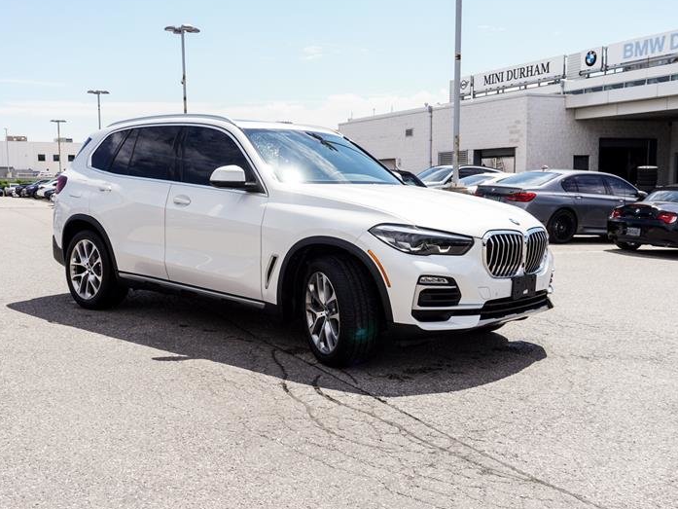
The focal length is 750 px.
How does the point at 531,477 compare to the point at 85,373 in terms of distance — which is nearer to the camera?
the point at 531,477

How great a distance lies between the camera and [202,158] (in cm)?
651

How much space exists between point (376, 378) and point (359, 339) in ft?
0.98

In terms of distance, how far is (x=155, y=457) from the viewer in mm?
3730

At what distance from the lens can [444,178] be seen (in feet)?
72.9

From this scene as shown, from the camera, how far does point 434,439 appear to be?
13.3 feet

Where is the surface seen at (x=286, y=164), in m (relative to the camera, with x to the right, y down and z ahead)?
(-0.43, -0.73, 6.14)

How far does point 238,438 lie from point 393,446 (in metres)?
0.83

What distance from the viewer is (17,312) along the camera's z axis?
24.4 ft

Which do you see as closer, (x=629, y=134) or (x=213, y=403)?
(x=213, y=403)

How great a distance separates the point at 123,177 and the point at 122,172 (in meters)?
0.09

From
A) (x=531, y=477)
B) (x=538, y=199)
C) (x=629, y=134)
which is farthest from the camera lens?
(x=629, y=134)

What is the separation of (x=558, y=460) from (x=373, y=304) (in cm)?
178

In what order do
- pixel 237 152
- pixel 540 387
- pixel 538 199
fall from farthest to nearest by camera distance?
1. pixel 538 199
2. pixel 237 152
3. pixel 540 387

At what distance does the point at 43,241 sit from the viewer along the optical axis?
1561 centimetres

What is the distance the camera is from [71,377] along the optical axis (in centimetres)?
515

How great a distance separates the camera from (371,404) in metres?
4.63

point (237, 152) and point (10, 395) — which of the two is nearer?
point (10, 395)

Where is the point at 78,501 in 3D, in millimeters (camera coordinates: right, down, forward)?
(-1134, 1075, 3226)

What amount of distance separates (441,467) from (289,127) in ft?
12.9

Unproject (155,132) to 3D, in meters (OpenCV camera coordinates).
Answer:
(-1.74, -1.15, 7.06)

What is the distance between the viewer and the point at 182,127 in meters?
6.81

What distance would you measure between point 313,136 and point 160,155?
1423 millimetres
